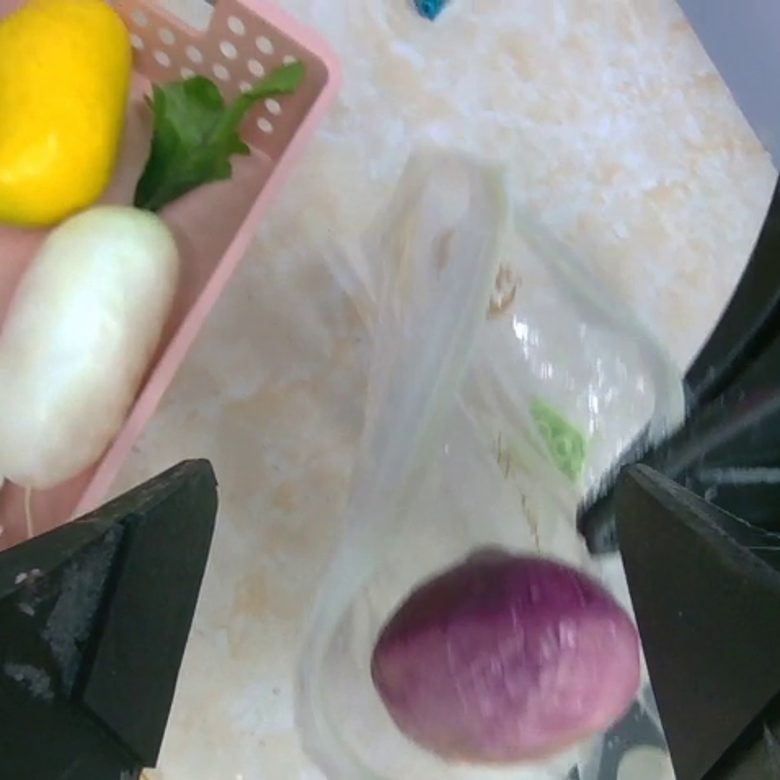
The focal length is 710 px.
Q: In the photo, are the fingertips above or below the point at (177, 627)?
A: above
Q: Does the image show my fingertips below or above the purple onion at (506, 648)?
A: above
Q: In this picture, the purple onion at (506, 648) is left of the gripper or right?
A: right
